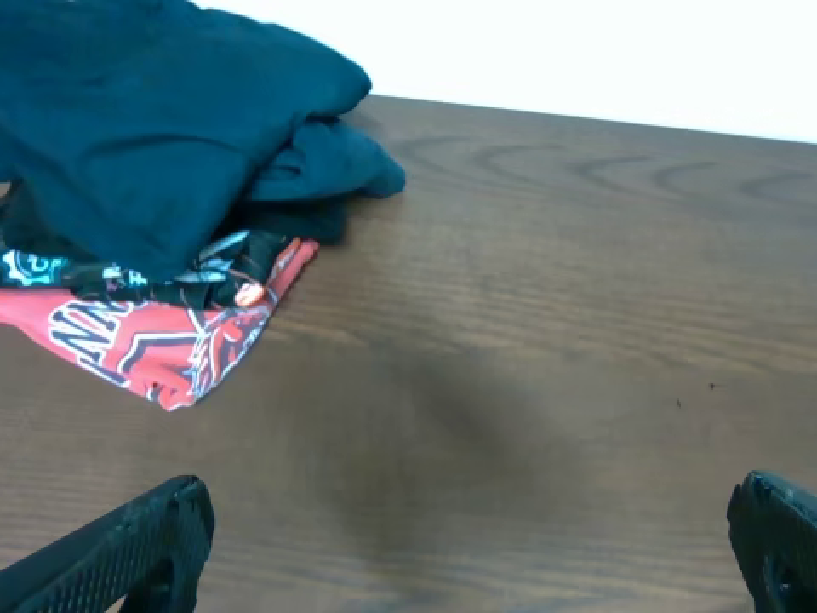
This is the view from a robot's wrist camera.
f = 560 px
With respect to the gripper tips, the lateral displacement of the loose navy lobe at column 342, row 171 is 0.098 m to the left.
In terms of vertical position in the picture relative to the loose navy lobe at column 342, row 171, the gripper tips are further down.
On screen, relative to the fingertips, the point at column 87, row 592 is lower.
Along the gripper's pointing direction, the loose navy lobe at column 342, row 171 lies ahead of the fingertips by 0.345 m.
